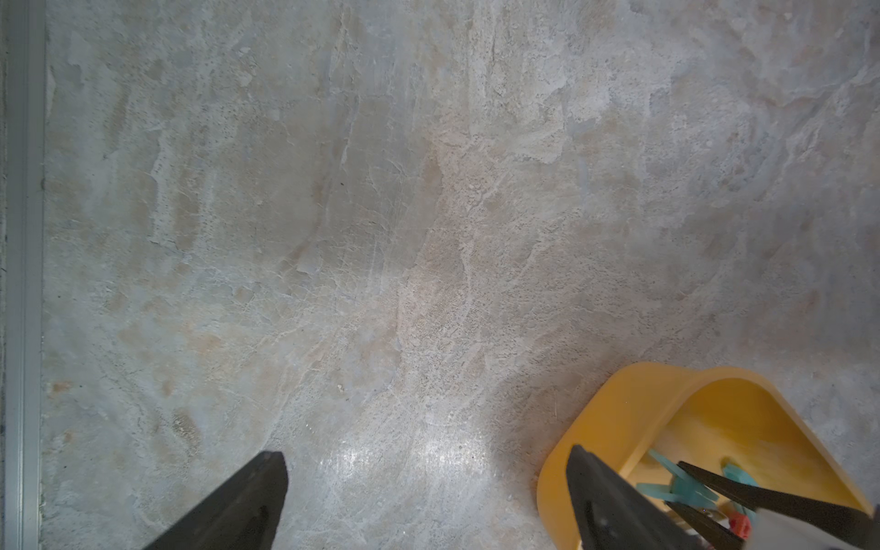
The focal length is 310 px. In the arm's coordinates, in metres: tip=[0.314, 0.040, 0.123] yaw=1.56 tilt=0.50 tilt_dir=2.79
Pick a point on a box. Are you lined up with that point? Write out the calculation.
Box: pixel (618, 415)
Where the gripper would land: (400, 367)
Offset right in the picture ~ 0.129 m
Offset up in the picture ~ -0.024 m
Picture right, in the arm's axes = (cos(yaw), sin(yaw)) = (cos(1.56), sin(1.56)) = (0.011, 1.000)
Picture up, in the arm's axes = (-sin(yaw), cos(yaw)) = (-1.000, 0.011)
Move = offset right * picture right + offset up * picture up = 0.129 * (0.011, 1.000) + (-0.024) * (-1.000, 0.011) = (0.025, 0.129) m
Goal = tip + move = (0.314, 0.040) + (0.025, 0.129) = (0.339, 0.169) m
Distance to move = sqrt(0.025**2 + 0.129**2) = 0.131 m
Lined up (within 0.02 m)? 0.131 >= 0.02, so no
